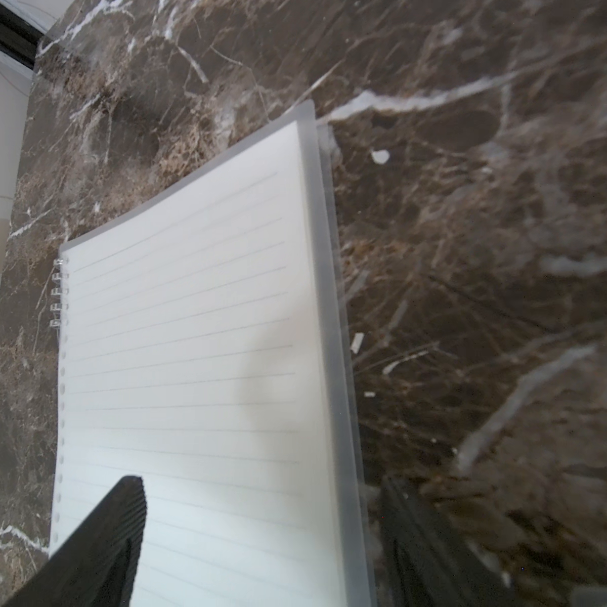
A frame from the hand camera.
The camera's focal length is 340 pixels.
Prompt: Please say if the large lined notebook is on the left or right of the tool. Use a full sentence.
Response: To grasp the large lined notebook, the jaws have to slide left.

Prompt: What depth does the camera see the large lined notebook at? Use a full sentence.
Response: The z-distance from the camera to the large lined notebook is 0.144 meters.

